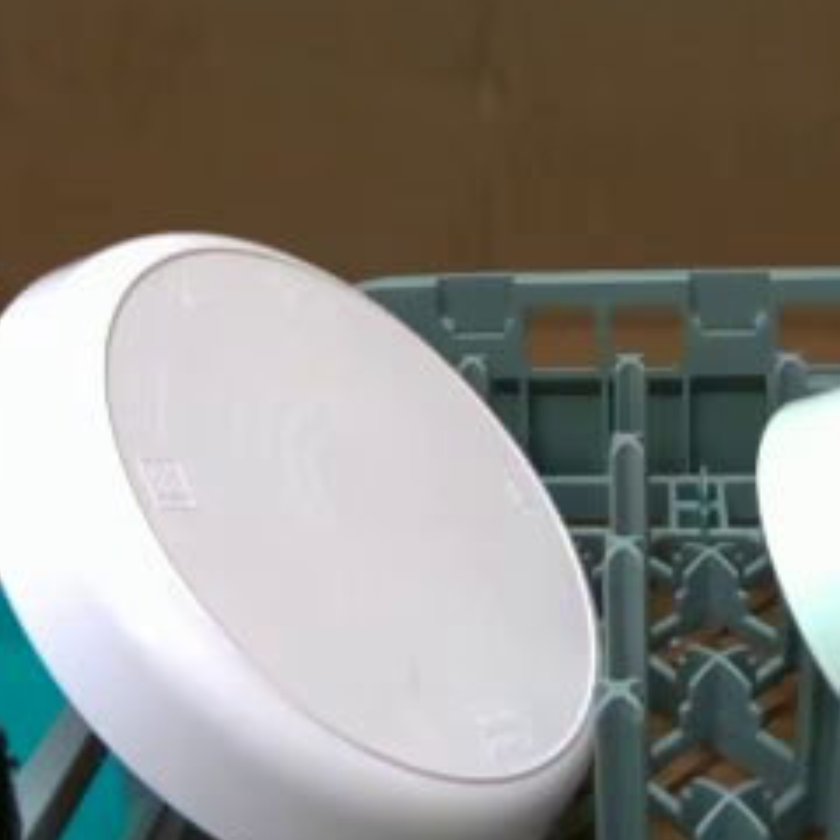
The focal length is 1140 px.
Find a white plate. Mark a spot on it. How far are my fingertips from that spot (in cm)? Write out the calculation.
Where the fingertips would meet: pixel (547, 772), depth ≈ 9.5 cm
White plate: pixel (274, 537), depth ≈ 23.9 cm
Forward = object depth − fingertip depth = 23.9 − 9.5 = 14.4 cm
Right of the fingertips ≈ -5.8 cm
Down from the fingertips ≈ 0.3 cm
Distance = √(forward² + right² + down²) = √(14.4² + (-5.8)² + 0.3²) = 15.5 cm
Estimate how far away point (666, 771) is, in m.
0.333
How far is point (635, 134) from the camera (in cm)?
59.5
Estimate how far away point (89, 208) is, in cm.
65.7
